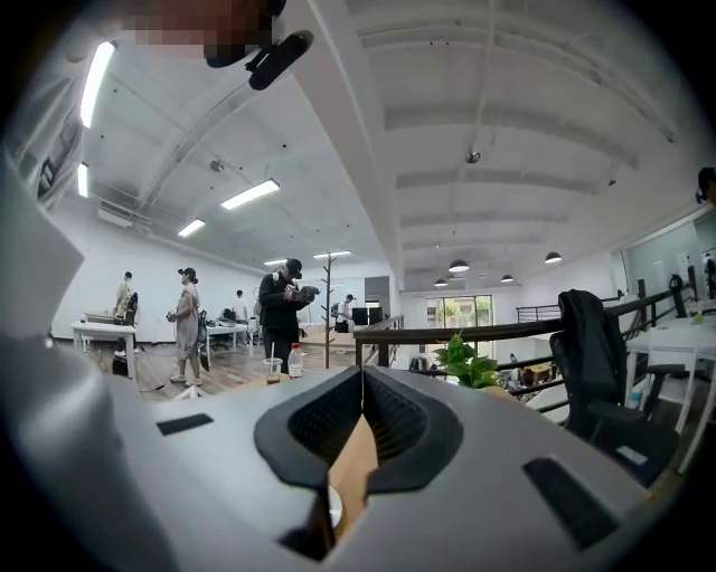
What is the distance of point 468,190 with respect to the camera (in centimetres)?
319.1

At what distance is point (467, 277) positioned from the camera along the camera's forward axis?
22.553 feet

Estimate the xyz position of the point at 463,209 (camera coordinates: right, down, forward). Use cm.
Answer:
(275.6, -203.1, 392.1)

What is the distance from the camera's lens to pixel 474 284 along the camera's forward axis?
6.807 metres

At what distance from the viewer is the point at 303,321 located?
6097 mm

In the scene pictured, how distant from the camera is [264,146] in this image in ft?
6.900

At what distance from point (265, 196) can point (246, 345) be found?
14.764 ft

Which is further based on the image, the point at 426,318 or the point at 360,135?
the point at 426,318

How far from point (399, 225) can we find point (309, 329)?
444.2cm

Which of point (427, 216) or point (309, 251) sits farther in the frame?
point (309, 251)

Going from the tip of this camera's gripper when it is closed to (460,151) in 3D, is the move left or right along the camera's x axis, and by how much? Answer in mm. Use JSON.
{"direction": "right", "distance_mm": 1755}

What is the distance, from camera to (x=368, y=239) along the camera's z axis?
5.926 metres

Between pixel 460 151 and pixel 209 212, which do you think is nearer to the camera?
pixel 460 151

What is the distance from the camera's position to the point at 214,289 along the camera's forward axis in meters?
4.773

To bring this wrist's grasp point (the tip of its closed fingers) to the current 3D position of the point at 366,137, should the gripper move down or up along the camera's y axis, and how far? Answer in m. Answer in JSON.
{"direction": "up", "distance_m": 1.004}

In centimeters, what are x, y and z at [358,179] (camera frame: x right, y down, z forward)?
(-2.0, -84.9, 122.9)

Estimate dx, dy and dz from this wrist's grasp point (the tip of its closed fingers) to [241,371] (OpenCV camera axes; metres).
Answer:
(-2.356, 1.658, 2.601)

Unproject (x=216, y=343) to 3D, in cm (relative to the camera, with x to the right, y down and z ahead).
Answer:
(-422.4, 171.9, 390.9)

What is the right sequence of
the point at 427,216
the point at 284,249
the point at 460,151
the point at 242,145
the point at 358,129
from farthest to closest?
the point at 284,249
the point at 427,216
the point at 460,151
the point at 242,145
the point at 358,129

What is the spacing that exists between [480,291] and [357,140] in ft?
26.847

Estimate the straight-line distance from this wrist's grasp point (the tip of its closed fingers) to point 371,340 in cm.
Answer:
88.6

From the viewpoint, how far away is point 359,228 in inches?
203.03

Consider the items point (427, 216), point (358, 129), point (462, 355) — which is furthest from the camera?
point (427, 216)

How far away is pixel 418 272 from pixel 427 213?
383.9cm

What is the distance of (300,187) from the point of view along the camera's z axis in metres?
3.225

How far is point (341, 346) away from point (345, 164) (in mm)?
1751

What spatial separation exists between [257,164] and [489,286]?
29.894 ft
